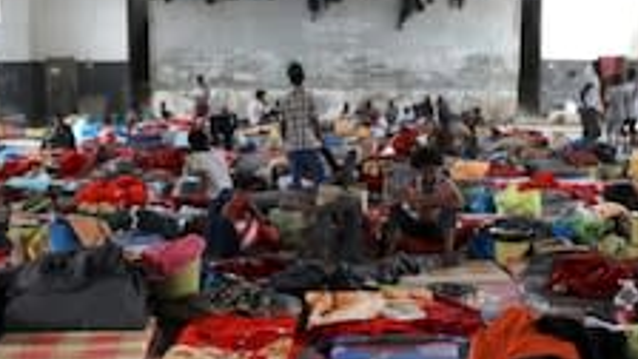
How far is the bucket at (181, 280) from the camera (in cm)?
652.7
